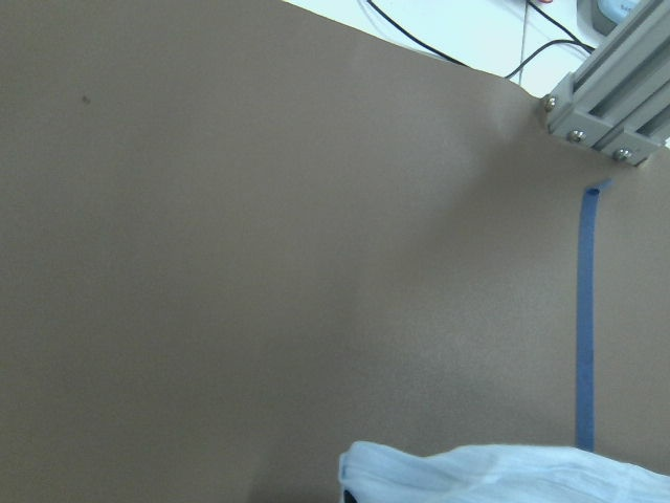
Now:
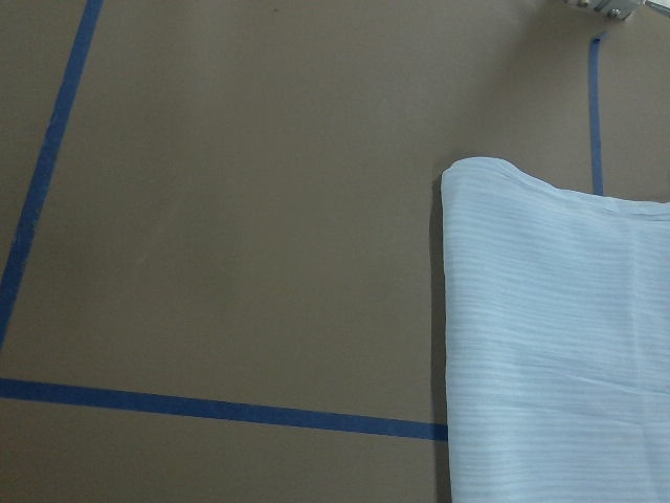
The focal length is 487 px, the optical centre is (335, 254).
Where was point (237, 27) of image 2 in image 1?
[8, 123]
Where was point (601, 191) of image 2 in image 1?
[591, 441]
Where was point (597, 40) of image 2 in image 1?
[594, 191]
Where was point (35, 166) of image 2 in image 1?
out of view
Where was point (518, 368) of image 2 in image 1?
out of view
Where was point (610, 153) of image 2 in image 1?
[609, 372]
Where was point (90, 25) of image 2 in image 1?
out of view
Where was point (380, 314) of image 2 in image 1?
out of view
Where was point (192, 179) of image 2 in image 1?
out of view
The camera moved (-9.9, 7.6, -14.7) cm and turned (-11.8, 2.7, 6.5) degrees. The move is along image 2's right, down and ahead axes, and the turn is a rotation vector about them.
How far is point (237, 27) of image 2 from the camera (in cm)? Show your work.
Match in image 1: (8, 123)
Lens distortion: small
Corrected for the turn = (8, 123) rotated by (11.8, -2.7, -6.5) degrees = (-73, 46)
Parallax in x = -73 - 237 = -310 px
Pixels from centre = -73 - 335 = -408 px
Depth = (focal length · move right - pixels from centre · move ahead) / parallax = (487 · (-9.9) - (-408) · (-14.7)) / (-310) = (-4821.3 - 5997.6) / (-310) = -10818.9 / (-310) = 34.9 cm
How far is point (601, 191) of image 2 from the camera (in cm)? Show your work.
Match in image 1: (591, 441)
Lens distortion: small
Corrected for the turn = (591, 441) rotated by (11.8, -2.7, -6.5) degrees = (564, 304)
Parallax in y = 304 - 191 = 113 px
Pixels from centre = 304 - 254 = 50 px
Depth = (focal length · move down - pixels from centre · move ahead) / parallax = (487 · 7.6 - 50 · (-14.7)) / 113 = (3701.2 - (-735)) / 113 = 4436.2 / 113 = 39.3 cm
